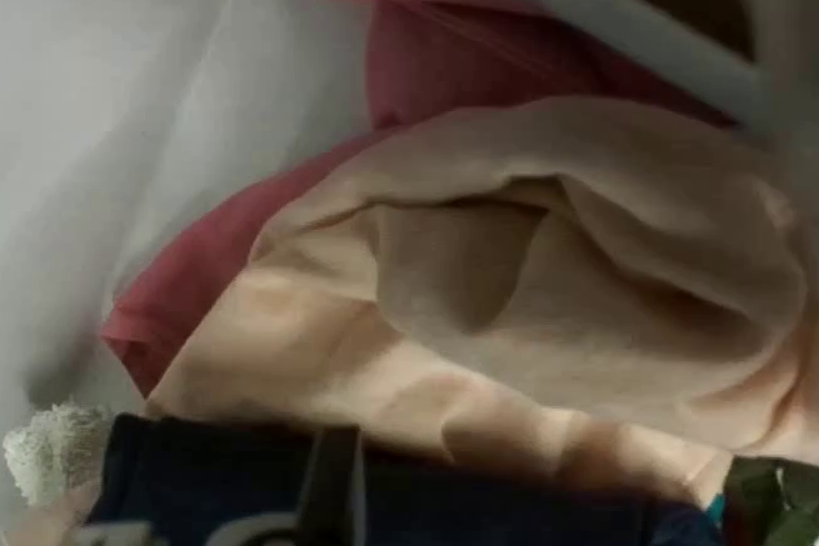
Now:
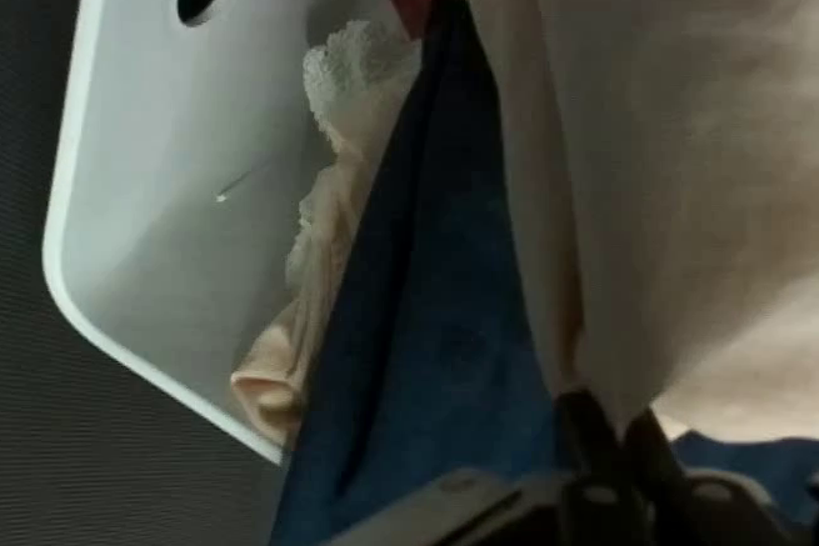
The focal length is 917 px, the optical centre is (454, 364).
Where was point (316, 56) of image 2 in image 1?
[17, 438]
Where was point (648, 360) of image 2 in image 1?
out of view
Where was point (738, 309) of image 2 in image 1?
out of view
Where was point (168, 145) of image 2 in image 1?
out of view
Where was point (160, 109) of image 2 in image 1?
out of view
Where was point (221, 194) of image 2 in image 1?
out of view
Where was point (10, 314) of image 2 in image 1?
out of view
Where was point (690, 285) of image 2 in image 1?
out of view
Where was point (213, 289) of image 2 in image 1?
out of view
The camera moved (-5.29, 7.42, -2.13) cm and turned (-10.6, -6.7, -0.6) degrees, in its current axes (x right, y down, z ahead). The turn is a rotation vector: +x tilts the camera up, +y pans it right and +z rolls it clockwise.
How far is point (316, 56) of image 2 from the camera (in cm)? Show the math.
Same point in image 1: (17, 438)
Lens distortion: small
Corrected for the turn = (17, 438) rotated by (10.6, 6.7, 0.6) degrees = (142, 264)
Disparity in y = 264 - 56 = 208 px
Pixels from centre = 264 - 364 = -100 px
Depth = (focal length * move down - pixels from centre * move ahead) / disparity = (917 * 7.42 - (-100) * (-2.13)) / 208 = (6804.14 - 213) / 208 = 6591.14 / 208 = 31.7 cm
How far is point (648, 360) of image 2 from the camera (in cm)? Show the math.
Same point in image 1: out of view, so can't triangulate
Depth: about 15.2 cm
